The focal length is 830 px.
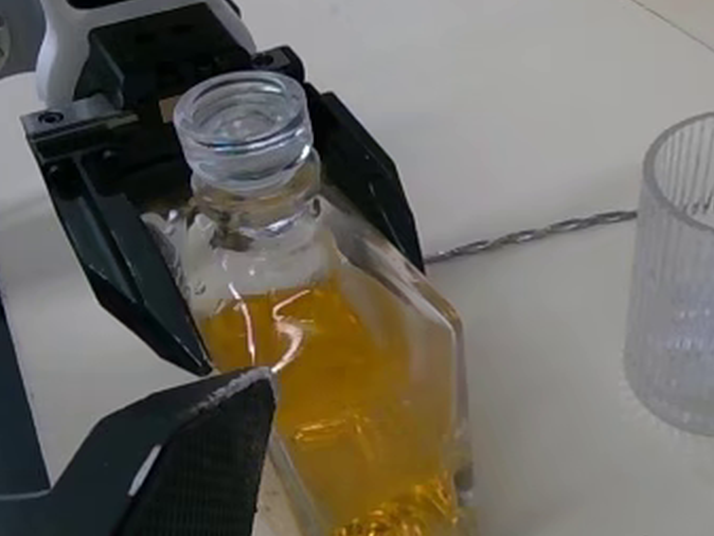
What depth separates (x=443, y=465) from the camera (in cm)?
22.7

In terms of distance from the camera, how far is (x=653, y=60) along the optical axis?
467 millimetres

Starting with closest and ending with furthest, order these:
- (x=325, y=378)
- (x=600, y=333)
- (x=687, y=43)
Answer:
(x=325, y=378) → (x=600, y=333) → (x=687, y=43)

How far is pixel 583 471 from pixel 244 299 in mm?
151

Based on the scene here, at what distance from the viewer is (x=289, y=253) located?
0.621 feet

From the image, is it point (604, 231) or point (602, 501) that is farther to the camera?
point (604, 231)

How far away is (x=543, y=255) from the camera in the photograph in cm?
36.2

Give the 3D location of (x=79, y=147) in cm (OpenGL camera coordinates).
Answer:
(-7.0, 3.1, -22.9)

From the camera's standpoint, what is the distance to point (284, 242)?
0.188m

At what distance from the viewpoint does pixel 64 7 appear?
0.227m

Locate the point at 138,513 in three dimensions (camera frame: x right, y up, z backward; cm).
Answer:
(-1.7, -2.0, -6.8)

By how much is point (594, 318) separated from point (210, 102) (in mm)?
203

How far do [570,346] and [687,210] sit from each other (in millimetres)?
73

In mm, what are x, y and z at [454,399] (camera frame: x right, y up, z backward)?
(26, -34, -215)

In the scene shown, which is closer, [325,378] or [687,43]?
[325,378]

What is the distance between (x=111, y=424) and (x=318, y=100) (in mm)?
189

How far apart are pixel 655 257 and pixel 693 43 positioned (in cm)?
27.3

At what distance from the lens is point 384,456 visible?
0.210 metres

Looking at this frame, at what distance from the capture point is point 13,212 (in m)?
0.435

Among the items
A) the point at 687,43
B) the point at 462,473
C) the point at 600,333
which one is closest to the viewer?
the point at 462,473

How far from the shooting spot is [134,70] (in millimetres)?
233

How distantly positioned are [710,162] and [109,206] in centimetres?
19.2

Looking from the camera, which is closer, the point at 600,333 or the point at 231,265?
the point at 231,265
